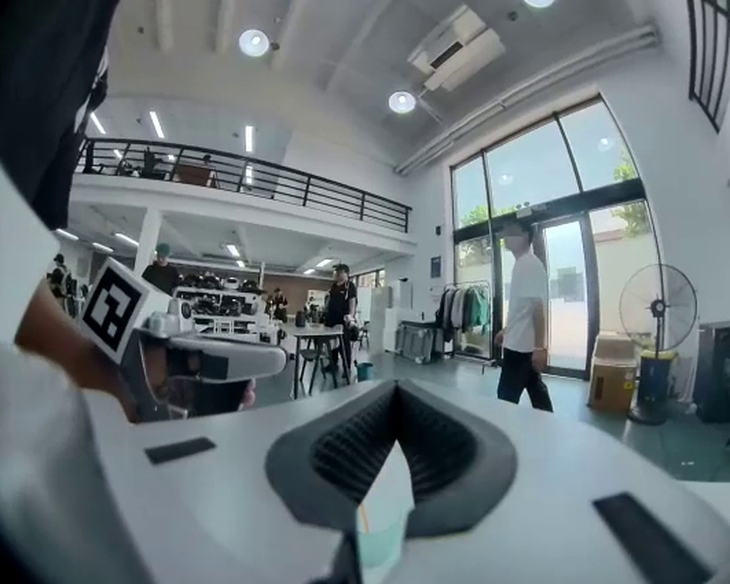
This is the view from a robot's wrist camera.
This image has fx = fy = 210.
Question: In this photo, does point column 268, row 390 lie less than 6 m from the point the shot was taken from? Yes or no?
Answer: Yes

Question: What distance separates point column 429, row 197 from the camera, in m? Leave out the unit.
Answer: 4.71

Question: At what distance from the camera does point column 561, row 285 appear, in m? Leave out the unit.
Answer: 2.36

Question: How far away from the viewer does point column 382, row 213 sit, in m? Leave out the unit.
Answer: 4.94

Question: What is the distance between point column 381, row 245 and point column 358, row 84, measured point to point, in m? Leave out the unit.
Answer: 4.00

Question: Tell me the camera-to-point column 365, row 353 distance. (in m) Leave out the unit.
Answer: 4.75

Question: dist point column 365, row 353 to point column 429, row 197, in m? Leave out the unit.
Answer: 4.14

